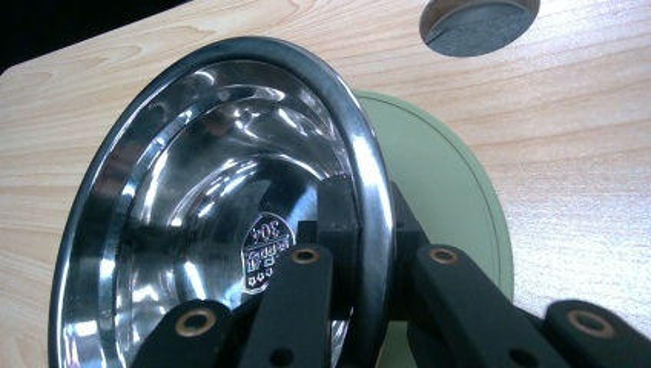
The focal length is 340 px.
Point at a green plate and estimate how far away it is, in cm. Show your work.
Pixel: (436, 172)
Endpoints: (386, 95), (512, 291)
Size in pixels = sqrt((512 - 386)^2 + (291 - 95)^2) = 233 px
True size: about 9.1 cm
Distance from the camera = focal length * true size / size in pixels = 340 * 9.1 / 233 = 13.3 cm
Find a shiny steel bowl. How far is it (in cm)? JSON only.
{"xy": [138, 249], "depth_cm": 17.3}
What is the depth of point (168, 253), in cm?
17.6
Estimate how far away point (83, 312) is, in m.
0.15
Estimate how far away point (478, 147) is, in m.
0.13
